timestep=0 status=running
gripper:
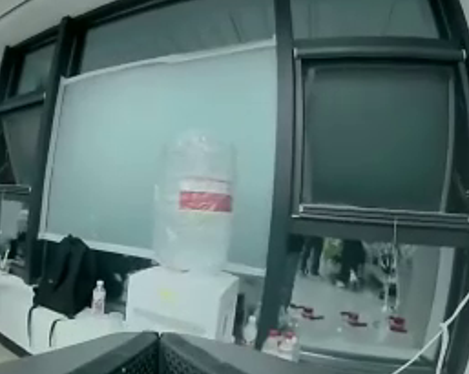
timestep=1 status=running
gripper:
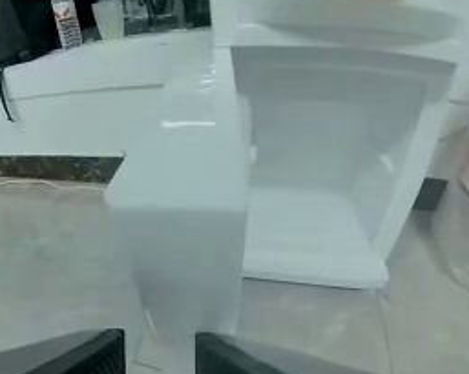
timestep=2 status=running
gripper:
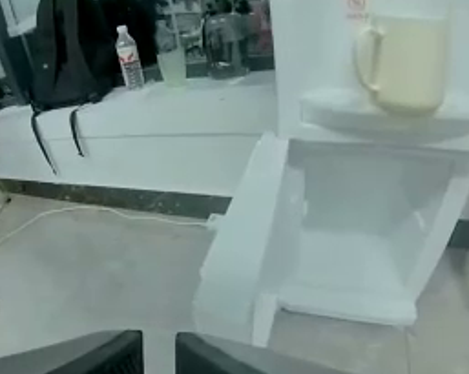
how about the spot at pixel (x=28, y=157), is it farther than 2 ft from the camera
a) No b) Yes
b

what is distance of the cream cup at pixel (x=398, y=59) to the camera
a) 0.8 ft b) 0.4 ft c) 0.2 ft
a

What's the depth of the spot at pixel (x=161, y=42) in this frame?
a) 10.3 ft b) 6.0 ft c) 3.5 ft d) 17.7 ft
c

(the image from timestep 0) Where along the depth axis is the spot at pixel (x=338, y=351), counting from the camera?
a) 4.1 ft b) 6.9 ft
a

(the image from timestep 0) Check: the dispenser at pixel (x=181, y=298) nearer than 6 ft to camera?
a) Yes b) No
a

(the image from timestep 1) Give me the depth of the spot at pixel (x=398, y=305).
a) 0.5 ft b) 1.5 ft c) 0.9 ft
b

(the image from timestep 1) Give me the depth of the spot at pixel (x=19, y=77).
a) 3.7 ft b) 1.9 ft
b

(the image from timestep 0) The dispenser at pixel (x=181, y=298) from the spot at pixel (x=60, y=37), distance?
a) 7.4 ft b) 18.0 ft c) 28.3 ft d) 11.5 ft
a

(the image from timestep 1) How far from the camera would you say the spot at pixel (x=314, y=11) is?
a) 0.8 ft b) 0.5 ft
a

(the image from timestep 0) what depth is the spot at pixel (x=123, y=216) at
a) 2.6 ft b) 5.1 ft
b

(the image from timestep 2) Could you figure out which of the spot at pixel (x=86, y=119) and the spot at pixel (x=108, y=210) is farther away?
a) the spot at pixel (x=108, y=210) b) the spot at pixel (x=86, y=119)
a

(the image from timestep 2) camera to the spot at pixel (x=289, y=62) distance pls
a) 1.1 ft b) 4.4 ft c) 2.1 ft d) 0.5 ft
a

